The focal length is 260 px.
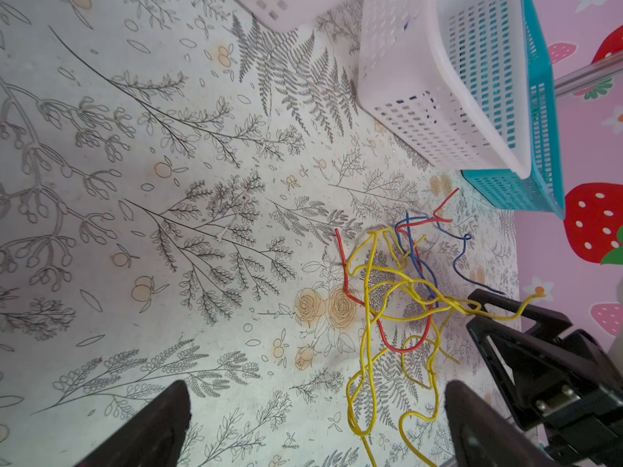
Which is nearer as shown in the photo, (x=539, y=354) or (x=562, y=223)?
(x=539, y=354)

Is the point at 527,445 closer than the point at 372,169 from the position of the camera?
Yes

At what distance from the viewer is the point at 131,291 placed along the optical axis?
0.148 meters

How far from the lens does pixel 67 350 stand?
129mm

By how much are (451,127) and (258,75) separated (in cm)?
19.5

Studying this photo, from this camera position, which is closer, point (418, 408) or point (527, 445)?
point (527, 445)

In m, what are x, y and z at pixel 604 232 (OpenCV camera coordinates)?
(0.652, -0.001, 0.561)

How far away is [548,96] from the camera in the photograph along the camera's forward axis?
0.562m

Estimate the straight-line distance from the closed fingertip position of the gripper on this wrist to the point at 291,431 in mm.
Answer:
138

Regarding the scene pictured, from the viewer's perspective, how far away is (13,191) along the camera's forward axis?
12.6cm

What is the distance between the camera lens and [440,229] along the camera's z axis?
0.385 meters

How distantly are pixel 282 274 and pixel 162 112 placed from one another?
12.9cm

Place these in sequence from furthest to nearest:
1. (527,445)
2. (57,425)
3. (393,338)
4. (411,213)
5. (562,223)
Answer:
(562,223) > (411,213) > (393,338) > (57,425) > (527,445)

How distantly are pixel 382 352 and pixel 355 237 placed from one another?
0.385ft

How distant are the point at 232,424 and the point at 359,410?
0.129 m

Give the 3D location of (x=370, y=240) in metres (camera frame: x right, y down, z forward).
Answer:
(0.065, 0.008, 0.283)

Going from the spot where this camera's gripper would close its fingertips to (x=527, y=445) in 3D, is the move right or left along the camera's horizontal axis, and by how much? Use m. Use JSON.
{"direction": "right", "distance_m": 0.050}

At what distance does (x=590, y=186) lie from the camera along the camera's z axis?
0.594 m

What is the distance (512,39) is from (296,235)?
1.407 ft

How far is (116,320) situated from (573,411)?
0.293 metres

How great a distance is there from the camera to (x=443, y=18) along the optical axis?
1.477 feet

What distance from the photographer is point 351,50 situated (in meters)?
0.298

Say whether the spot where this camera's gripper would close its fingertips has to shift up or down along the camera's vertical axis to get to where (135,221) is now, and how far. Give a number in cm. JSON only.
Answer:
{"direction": "up", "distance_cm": 6.1}

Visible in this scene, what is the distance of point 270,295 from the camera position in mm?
199

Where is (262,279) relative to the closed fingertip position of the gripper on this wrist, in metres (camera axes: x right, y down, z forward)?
(-0.039, -0.022, 0.105)

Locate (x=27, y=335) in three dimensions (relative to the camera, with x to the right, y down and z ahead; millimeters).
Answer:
(-130, 44, 122)

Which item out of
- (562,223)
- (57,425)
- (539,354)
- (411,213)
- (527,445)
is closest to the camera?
(527,445)
